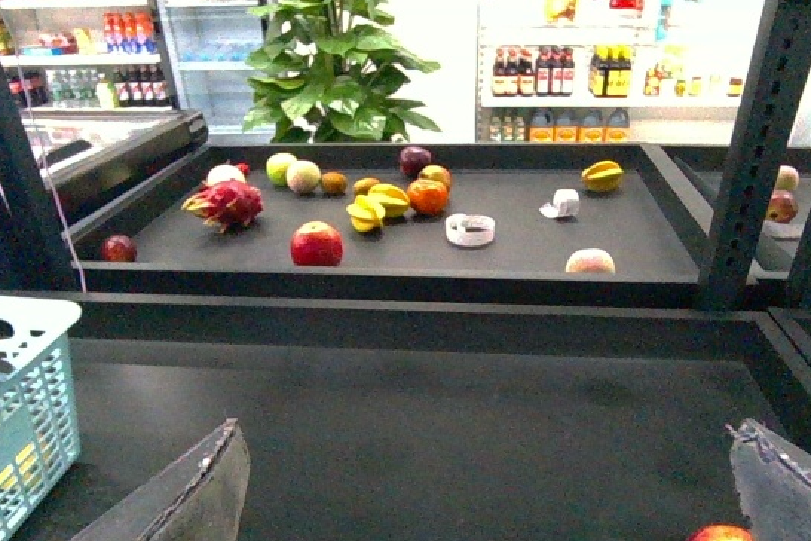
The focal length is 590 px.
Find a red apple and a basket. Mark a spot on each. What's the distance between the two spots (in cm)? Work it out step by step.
Red apple: at (317, 241), depth ≈ 103.4 cm
Basket: at (17, 442), depth ≈ 56.0 cm
Offset in the image plane ≈ 31.1 cm
Depth offset = 103.4 - 56.0 = 47.4 cm
Total distance = √(offset in the image plane² + depth offset²) = √(31.1² + 47.4²) = 56.7 cm
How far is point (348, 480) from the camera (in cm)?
65.0
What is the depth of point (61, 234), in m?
0.942
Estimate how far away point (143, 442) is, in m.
0.701
